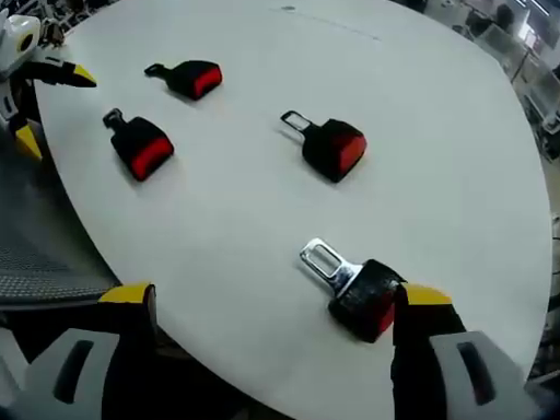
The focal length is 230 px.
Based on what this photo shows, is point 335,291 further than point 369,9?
No

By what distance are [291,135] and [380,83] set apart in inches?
7.88

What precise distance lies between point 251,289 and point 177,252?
0.220 ft

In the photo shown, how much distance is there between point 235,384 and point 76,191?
260 mm

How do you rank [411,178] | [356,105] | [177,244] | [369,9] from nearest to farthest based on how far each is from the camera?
1. [177,244]
2. [411,178]
3. [356,105]
4. [369,9]

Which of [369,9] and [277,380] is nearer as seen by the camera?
[277,380]

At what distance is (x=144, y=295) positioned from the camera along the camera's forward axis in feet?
0.26

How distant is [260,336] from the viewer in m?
0.15

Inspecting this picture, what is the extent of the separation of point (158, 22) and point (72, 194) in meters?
0.52

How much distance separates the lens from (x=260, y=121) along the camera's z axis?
0.801 feet

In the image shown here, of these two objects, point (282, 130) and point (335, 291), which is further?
point (282, 130)

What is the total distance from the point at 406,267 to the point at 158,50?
1.701 feet

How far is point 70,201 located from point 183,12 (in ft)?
1.88

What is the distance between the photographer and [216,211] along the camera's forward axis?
0.19 m

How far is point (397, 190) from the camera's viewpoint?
212mm

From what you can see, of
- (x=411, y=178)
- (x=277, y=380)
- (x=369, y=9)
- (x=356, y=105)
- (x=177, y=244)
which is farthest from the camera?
(x=369, y=9)

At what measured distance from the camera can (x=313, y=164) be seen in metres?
0.22

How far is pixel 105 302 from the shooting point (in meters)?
0.07

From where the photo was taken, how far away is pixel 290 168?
0.22 meters

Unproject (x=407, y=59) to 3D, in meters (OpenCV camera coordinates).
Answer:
(0.288, -0.320, 0.371)

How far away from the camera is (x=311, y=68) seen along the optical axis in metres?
0.31

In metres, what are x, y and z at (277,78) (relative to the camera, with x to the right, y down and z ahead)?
(-0.002, -0.184, 0.288)

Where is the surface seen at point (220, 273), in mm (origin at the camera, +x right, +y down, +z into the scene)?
(-45, 50, 170)
